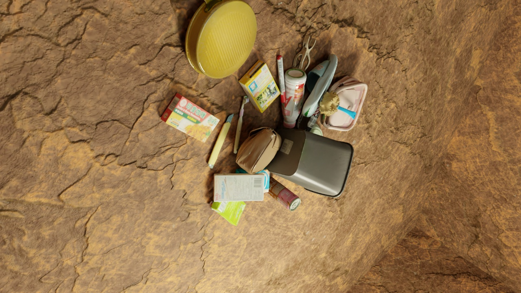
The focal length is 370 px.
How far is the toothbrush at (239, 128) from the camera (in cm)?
110.5
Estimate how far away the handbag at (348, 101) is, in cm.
134.1
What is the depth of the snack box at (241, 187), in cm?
115.5
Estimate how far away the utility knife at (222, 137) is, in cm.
107.9
